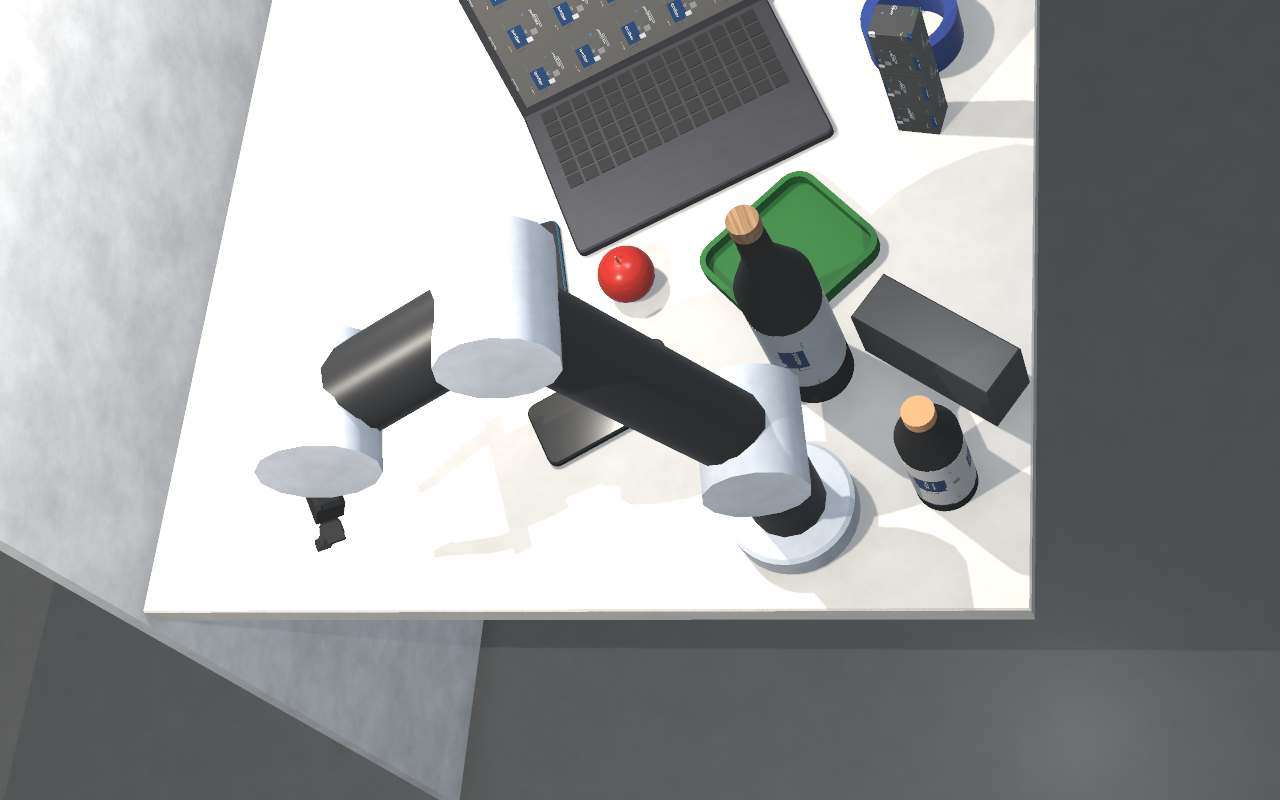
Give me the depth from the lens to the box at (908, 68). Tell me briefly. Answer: Depth: 1.81 meters.
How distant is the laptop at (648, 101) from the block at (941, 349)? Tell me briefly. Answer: 0.49 meters
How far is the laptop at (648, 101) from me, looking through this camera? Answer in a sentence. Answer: The camera is 2.02 meters from the laptop at (648, 101).
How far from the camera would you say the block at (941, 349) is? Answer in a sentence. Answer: That's 1.72 meters.
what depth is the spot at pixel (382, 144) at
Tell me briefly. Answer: Around 2.13 meters.
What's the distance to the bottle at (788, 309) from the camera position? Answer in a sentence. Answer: It's 1.66 meters away.
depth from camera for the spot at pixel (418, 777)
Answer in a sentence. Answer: The camera is 2.59 meters from the spot at pixel (418, 777).
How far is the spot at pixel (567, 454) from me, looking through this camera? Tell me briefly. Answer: Looks like 1.87 meters.
